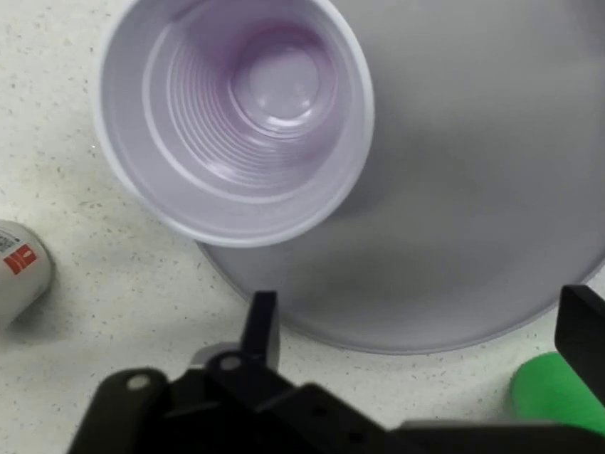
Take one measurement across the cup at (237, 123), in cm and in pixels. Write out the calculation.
Real span ≈ 9.1 cm
Endpoints: (95, 123), (373, 123)
Span in pixels = 373 - 95 = 278 px
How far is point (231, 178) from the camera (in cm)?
22.5
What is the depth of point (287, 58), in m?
0.27
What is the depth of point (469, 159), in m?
0.29
